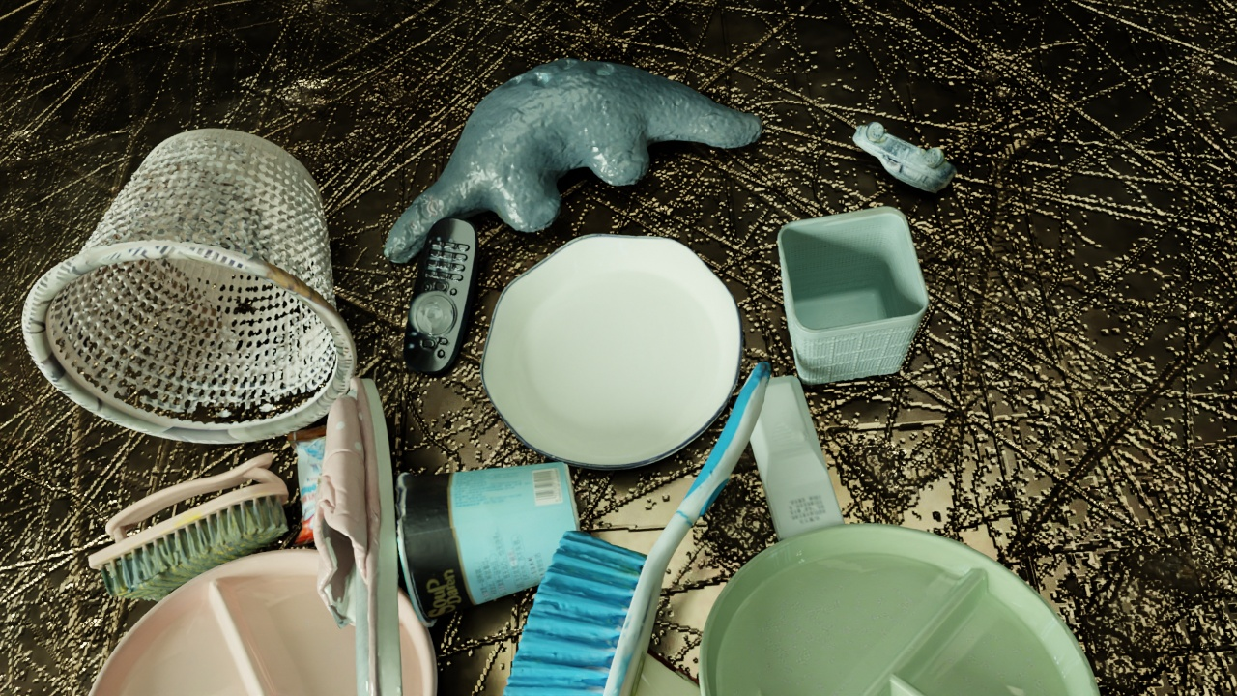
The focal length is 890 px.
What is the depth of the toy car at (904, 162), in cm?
74.5
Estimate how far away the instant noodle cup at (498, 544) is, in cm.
63.3
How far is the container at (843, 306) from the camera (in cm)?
65.5
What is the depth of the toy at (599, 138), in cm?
78.9
